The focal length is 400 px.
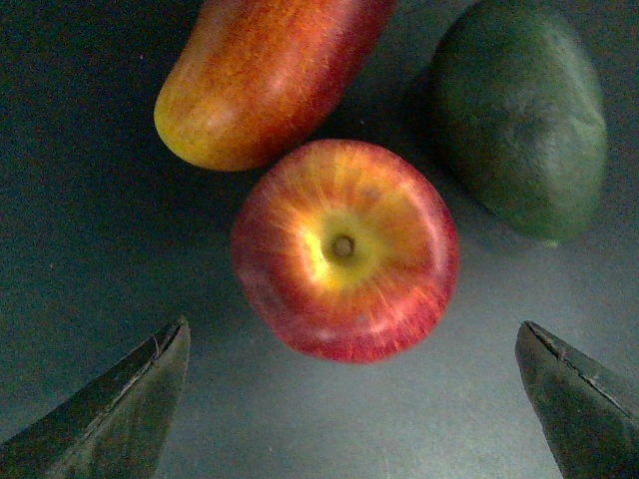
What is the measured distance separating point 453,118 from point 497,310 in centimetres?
9.1

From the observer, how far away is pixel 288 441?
0.597 feet

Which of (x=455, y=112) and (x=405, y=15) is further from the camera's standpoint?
(x=405, y=15)

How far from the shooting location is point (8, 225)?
18.0 cm

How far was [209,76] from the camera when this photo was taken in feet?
0.43

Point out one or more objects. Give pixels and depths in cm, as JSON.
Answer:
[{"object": "mango", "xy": [266, 76], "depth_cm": 12.9}, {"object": "dark green fruit", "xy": [520, 114], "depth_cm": 13.4}]

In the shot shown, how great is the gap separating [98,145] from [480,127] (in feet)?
0.54

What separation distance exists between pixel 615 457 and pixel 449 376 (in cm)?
11.5

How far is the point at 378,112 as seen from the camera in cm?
17.7

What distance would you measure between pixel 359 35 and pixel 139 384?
12.6 centimetres

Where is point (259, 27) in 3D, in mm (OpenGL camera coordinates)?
(-20, 70, -127)

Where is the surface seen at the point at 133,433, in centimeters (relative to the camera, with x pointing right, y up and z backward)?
(-3.5, -3.6, -7.4)

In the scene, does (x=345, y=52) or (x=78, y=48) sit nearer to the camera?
(x=345, y=52)

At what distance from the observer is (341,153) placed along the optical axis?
12.0cm

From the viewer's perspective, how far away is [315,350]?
0.388 feet

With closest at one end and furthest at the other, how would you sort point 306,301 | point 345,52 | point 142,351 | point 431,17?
point 142,351
point 306,301
point 345,52
point 431,17

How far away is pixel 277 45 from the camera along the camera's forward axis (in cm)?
12.7

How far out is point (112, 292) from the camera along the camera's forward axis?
183mm
